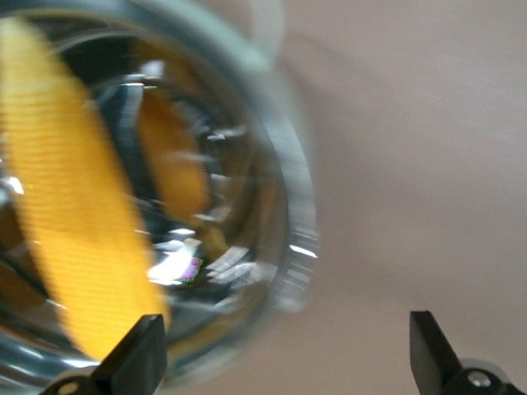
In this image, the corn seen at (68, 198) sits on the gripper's left.
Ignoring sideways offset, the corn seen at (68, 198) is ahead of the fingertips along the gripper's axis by 0.04 metres.
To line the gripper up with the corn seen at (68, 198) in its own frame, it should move 0.11 metres to the left and 0.04 metres up.
